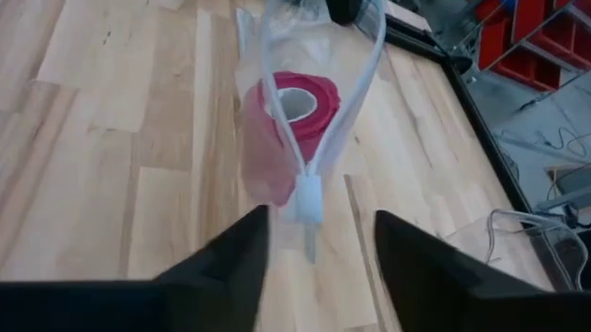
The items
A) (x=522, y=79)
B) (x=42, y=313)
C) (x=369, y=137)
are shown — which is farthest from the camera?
(x=522, y=79)

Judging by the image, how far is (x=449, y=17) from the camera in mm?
3251

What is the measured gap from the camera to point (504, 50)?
2.547 metres

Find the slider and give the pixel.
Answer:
(308, 196)

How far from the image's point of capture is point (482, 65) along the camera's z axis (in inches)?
106.11

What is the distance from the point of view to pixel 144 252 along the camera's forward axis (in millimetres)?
232

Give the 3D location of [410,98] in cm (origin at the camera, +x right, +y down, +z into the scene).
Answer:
(20.6, -12.1, 54.3)

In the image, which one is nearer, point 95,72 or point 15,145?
point 15,145

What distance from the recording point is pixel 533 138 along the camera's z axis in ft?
9.970

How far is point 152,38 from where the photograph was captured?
33.8cm

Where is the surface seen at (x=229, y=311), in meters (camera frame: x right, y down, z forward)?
(-0.013, 0.029, 0.059)

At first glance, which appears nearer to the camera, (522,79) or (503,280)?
(503,280)

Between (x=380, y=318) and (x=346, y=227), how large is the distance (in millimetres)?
95

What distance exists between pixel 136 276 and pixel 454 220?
0.402m

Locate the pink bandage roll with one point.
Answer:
(286, 106)

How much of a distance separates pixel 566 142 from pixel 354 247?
165.75 inches

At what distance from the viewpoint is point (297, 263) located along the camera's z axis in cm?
28.6

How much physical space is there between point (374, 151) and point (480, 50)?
117.44 inches

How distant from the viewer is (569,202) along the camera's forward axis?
2385 mm
